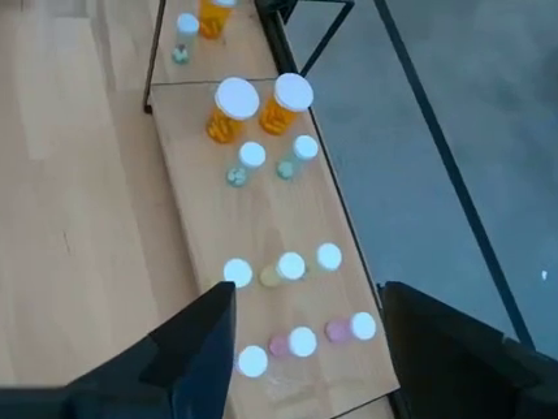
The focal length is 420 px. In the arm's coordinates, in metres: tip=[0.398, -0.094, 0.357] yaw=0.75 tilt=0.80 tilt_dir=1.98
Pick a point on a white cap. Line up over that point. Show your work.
White cap: pixel (237, 98)
Going straight down, the gripper lands at: (153, 371)
Offset right in the picture: about 0.045 m
Offset up in the picture: about 0.261 m
Picture right, in the arm's axes = (cos(yaw), sin(yaw)) = (cos(0.75), sin(0.75)) = (0.732, 0.682)
Picture up, in the arm's axes = (-sin(yaw), cos(yaw)) = (-0.682, 0.732)
Move = offset right * picture right + offset up * picture up = 0.045 * (0.732, 0.682) + 0.261 * (-0.682, 0.732) = (-0.145, 0.222) m
Goal = tip + move = (0.398, -0.094) + (-0.145, 0.222) = (0.253, 0.128) m
Length of the move = sqrt((-0.145)^2 + 0.222^2) = 0.265 m
Lined up before moving (within 0.02 m)? 0.265 >= 0.02, so no
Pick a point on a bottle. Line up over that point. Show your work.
Bottle: pixel (305, 148)
Going straight down, the gripper lands at: (153, 371)
Offset right in the picture: about 0.124 m
Offset up in the picture: about 0.224 m
Picture right, in the arm's axes = (cos(yaw), sin(yaw)) = (cos(0.75), sin(0.75)) = (0.732, 0.682)
Picture up, in the arm's axes = (-sin(yaw), cos(yaw)) = (-0.682, 0.732)
Move = offset right * picture right + offset up * picture up = 0.124 * (0.732, 0.682) + 0.224 * (-0.682, 0.732) = (-0.062, 0.249) m
Goal = tip + move = (0.398, -0.094) + (-0.062, 0.249) = (0.336, 0.155) m
Length of the move = sqrt((-0.062)^2 + 0.249^2) = 0.257 m
Lined up before moving (within 0.02 m)? 0.257 >= 0.02, so no
